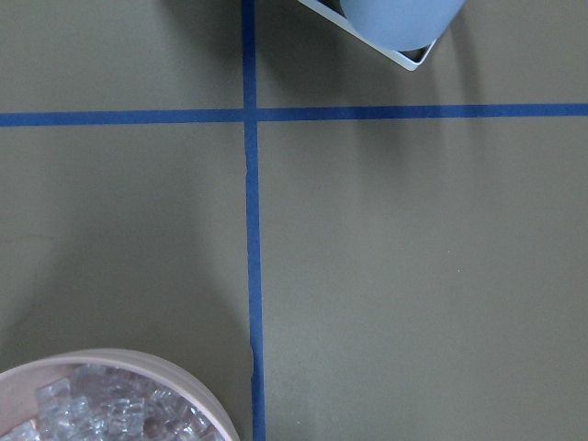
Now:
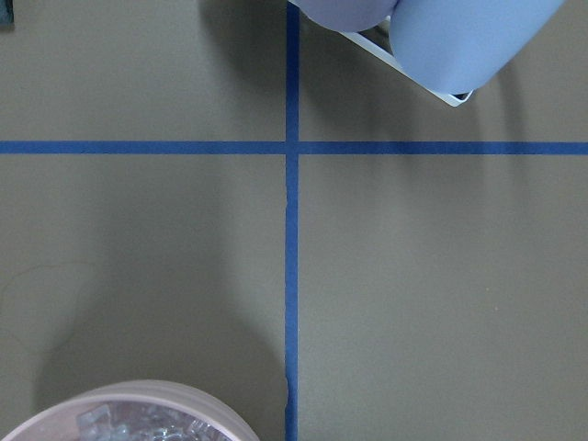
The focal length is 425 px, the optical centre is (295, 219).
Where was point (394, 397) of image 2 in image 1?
[359, 362]
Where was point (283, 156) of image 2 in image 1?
[242, 124]
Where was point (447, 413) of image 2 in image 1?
[412, 376]
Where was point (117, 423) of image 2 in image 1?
[77, 394]
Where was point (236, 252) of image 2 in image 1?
[197, 222]
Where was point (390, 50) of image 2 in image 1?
[342, 13]
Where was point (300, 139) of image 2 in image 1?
[258, 105]
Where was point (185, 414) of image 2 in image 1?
[147, 384]
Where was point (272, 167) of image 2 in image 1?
[231, 135]
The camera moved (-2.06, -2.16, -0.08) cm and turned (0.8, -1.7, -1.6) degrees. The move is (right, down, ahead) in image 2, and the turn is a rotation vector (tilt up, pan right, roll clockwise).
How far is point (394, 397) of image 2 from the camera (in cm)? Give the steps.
Match in image 1: (359, 362)
Lens distortion: small
With the camera's turn undone = (359, 362) rotated by (-0.8, 1.7, 1.6) degrees = (368, 371)
Parallax in x = 368 - 394 = -26 px
Pixels from centre = 368 - 295 = 73 px
Depth = (focal length × move right - pixels from centre × move ahead) / parallax = (425 × (-2.06) - 73 × (-0.08)) / (-26) = (-875.5 - (-5.84)) / (-26) = -869.66 / (-26) = 33.4 cm
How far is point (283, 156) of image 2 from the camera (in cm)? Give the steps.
Match in image 1: (242, 124)
Lens distortion: small
With the camera's turn undone = (242, 124) rotated by (-0.8, 1.7, 1.6) degrees = (257, 129)
Parallax in y = 129 - 156 = -27 px
Pixels from centre = 129 - 219 = -90 px
Depth = (focal length × move down - pixels from centre × move ahead) / parallax = (425 × (-2.16) - (-90) × (-0.08)) / (-27) = (-918 - 7.2) / (-27) = -925.2 / (-27) = 34.3 cm
